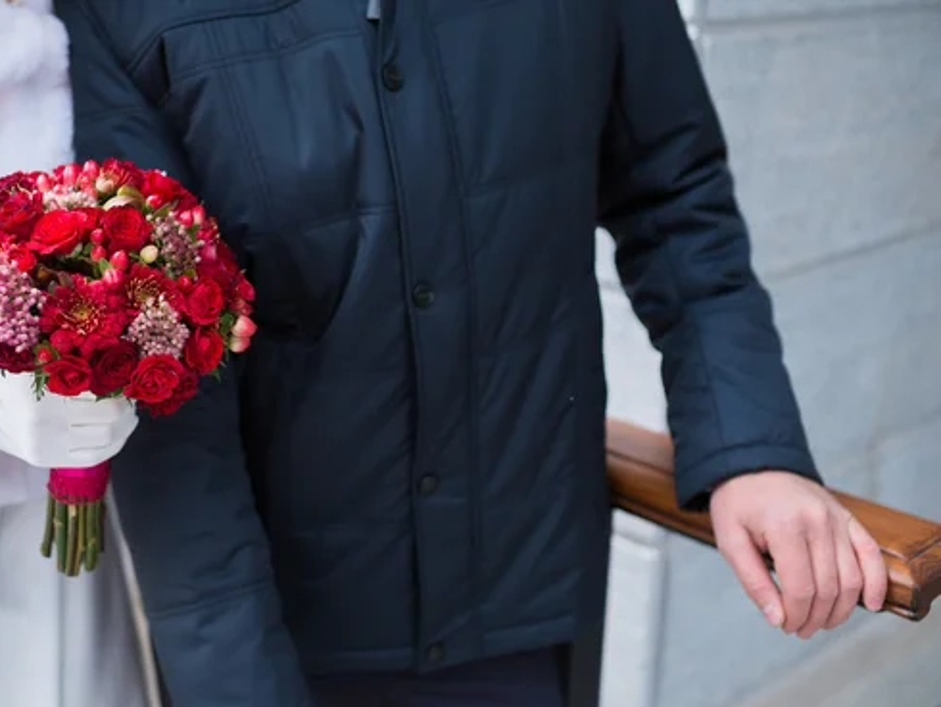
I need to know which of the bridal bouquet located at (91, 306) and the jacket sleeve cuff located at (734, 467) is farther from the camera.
the jacket sleeve cuff
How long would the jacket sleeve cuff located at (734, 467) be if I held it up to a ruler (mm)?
around 135mm
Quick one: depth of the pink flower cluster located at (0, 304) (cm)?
around 149.5cm
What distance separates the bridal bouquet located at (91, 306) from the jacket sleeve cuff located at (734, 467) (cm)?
around 69.0cm
